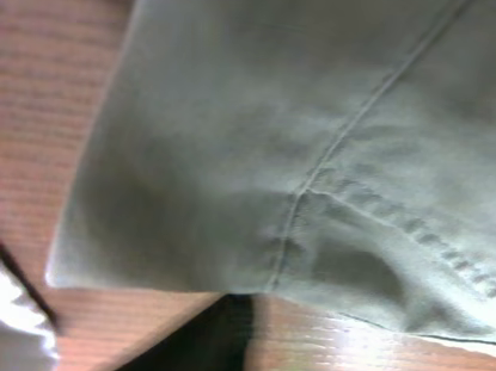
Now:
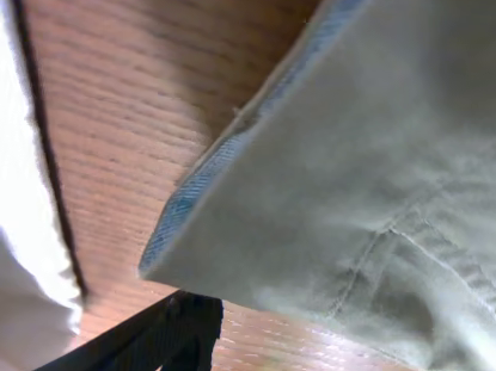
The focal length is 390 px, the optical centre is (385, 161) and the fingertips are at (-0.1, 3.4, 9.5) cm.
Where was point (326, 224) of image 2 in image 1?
[230, 192]
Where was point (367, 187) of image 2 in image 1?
[259, 147]
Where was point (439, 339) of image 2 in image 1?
[411, 299]
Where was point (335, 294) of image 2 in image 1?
[265, 266]
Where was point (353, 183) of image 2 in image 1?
[240, 143]
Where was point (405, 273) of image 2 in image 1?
[349, 236]
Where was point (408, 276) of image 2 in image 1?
[352, 238]
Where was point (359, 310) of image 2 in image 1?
[300, 280]
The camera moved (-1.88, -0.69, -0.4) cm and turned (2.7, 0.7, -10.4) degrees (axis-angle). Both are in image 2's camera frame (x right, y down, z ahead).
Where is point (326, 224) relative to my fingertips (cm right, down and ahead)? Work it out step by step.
In image 1: (230, 192)
Lens distortion: small
Corrected for the turn = (230, 192) rotated by (-2.7, -0.7, 10.4) degrees = (219, 181)
Shift in x = 219 - 326 = -107 px
Pixels from centre = 219 - 385 = -166 px
Depth = (focal length · move right - pixels from centre · move ahead) / shift = (390 · (-1.88) - (-166) · (-0.4)) / (-107) = (-733.2 - 66.4) / (-107) = -799.6 / (-107) = 7.5 cm
Right of the camera = (x - centre x) · depth / focal length = (326 - 385) · 7.5 / 390 = -1.1 cm
Down from the camera = (y - centre y) · depth / focal length = (224 - 161) · 7.5 / 390 = 1.2 cm
From the fingertips = (right, down, depth) - fingertips = (-1.1, 1.2, 7.5) - (-0.1, 3.4, 9.5) = (-1.0, -2.2, -2.0) cm
If I closed now, would that point be between the fingertips? no
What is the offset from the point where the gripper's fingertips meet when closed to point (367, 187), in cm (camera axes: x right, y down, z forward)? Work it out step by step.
In image 1: (259, 147)
Lens distortion: small
Corrected for the turn = (259, 147) rotated by (-2.7, -0.7, 10.4) degrees = (257, 142)
Shift in x = 257 - 367 = -110 px
Pixels from centre = 257 - 385 = -128 px
Depth = (focal length · move right - pixels from centre · move ahead) / shift = (390 · (-1.88) - (-128) · (-0.4)) / (-110) = (-733.2 - 51.2) / (-110) = -784.4 / (-110) = 7.1 cm
Right of the camera = (x - centre x) · depth / focal length = (367 - 385) · 7.1 / 390 = -0.3 cm
Down from the camera = (y - centre y) · depth / focal length = (187 - 161) · 7.1 / 390 = 0.5 cm
From the fingertips = (right, down, depth) - fingertips = (-0.3, 0.5, 7.1) - (-0.1, 3.4, 9.5) = (-0.2, -2.9, -2.4) cm
If I closed now, would that point be between the fingertips? no
